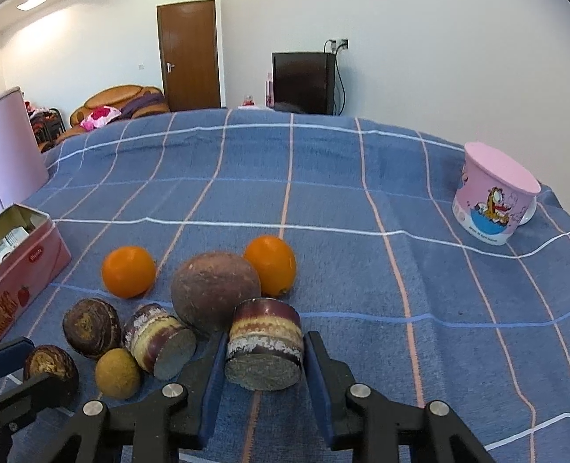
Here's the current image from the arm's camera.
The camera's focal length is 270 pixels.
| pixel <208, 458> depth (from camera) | 8.7 centimeters |
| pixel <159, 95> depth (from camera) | 296.2 centimeters |
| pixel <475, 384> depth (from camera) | 11.5 centimeters |
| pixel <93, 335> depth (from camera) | 11.6 centimeters |
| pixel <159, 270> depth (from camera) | 18.7 centimeters |
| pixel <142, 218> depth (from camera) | 24.3 centimeters |
